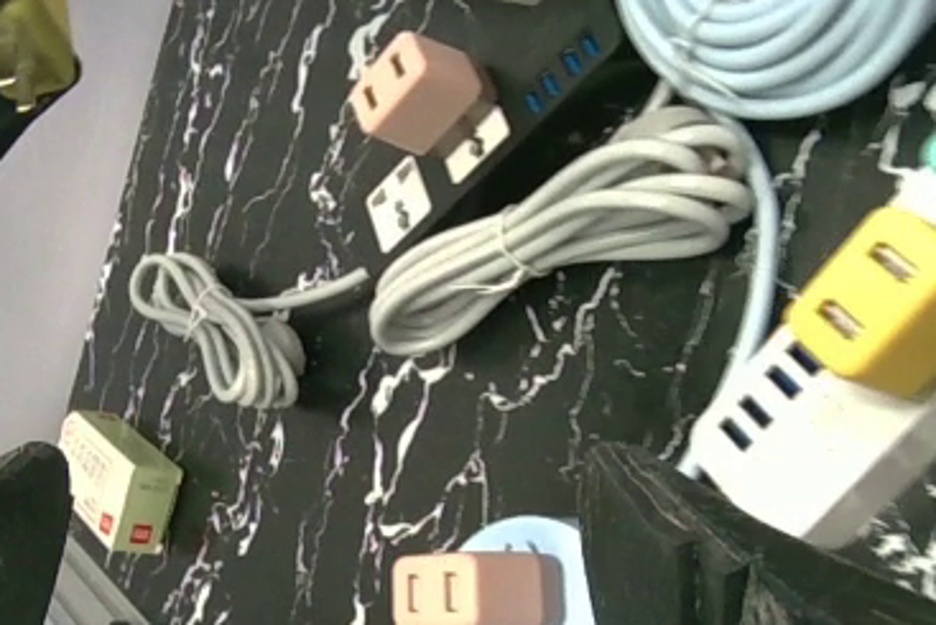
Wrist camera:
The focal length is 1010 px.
Query: Tell me the distance from the viewpoint to the white power strip near (802, 447).
Result: 29.0 centimeters
Query: How far do I shift left or right to line up with the yellow plug near (21, 44)?
Result: Left by 10.1 centimeters
Query: How far apart sideways are the gripper tips and the white power strip near (802, 447), and in what direction?
Result: Right by 13.3 centimeters
